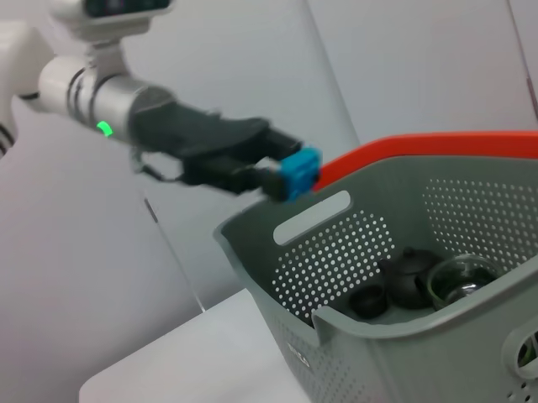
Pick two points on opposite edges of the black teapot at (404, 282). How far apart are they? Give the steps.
Actual span ≈ 7.0 cm
Edge pixels: (399, 305), (412, 248)
Apparent span = sqrt((412 - 399)^2 + (305 - 248)^2) = 58 px
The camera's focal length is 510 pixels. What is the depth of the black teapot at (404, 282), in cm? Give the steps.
Depth = focal length * actual span / apparent span = 510 * 7.0 / 58 = 61.6 cm
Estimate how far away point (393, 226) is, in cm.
63.9
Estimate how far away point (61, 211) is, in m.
0.779
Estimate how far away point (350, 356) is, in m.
0.314
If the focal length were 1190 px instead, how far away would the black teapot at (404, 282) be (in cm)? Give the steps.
Depth = focal length * actual span / apparent span = 1190 * 7.0 / 58 = 143.6 cm
